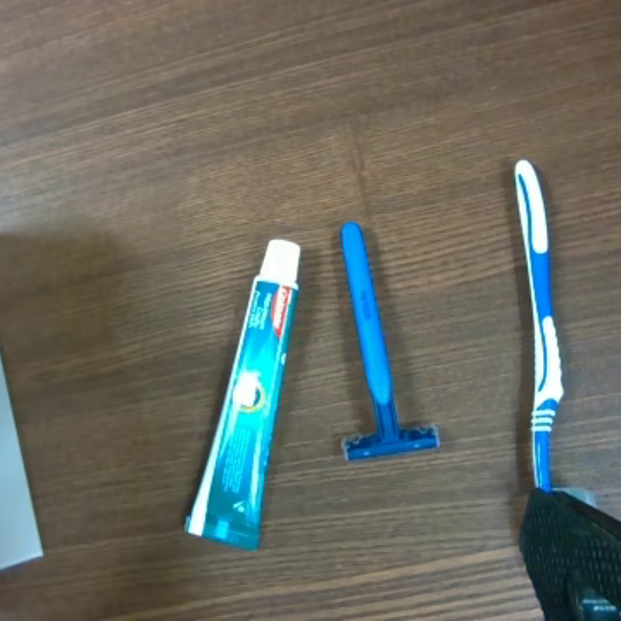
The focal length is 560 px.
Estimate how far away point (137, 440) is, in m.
0.281
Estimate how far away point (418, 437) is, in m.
0.247
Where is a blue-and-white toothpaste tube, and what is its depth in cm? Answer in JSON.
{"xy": [223, 520], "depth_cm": 25.6}
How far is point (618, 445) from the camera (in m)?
0.244
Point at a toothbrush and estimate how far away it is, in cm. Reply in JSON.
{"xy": [528, 192], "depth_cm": 26.7}
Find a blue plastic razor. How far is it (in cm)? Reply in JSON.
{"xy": [395, 440], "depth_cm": 24.7}
